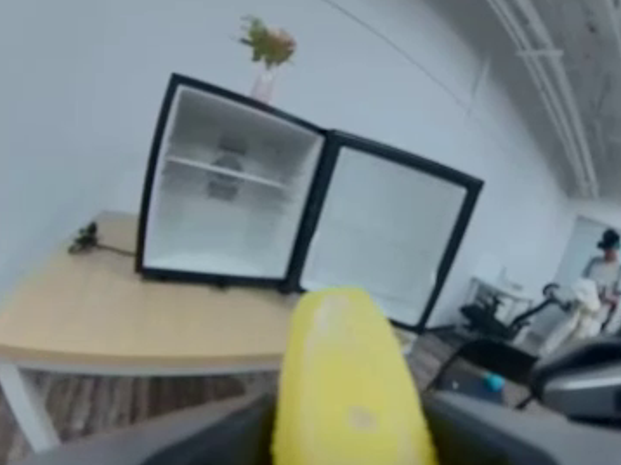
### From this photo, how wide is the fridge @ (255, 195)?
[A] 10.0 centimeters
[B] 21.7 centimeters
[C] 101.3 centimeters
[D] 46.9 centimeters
[D] 46.9 centimeters

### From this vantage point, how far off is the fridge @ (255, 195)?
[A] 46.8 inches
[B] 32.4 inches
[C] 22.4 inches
[B] 32.4 inches

